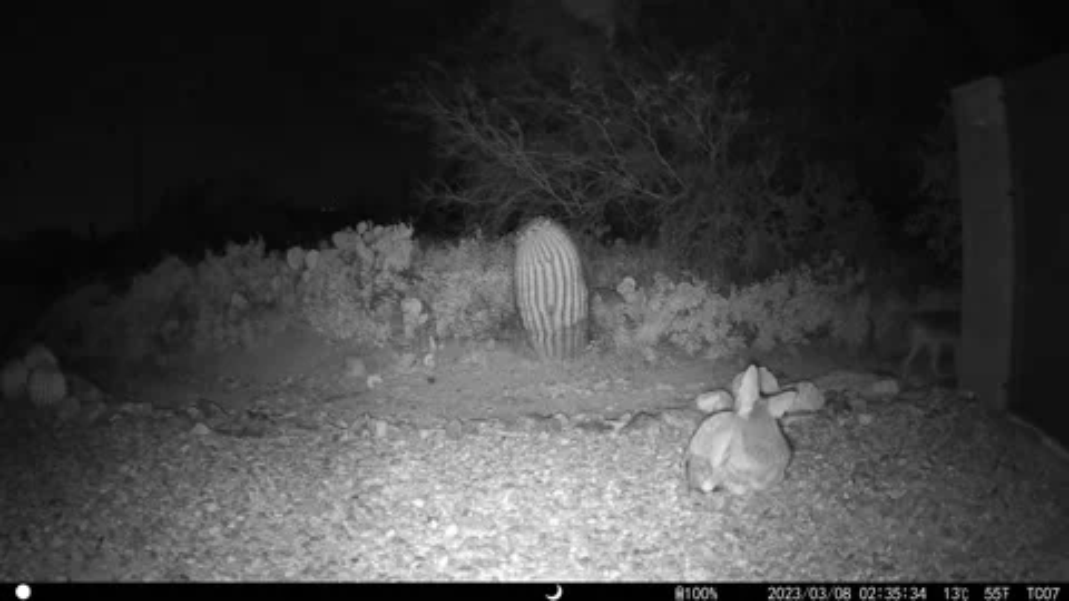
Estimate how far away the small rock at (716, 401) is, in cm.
554.9
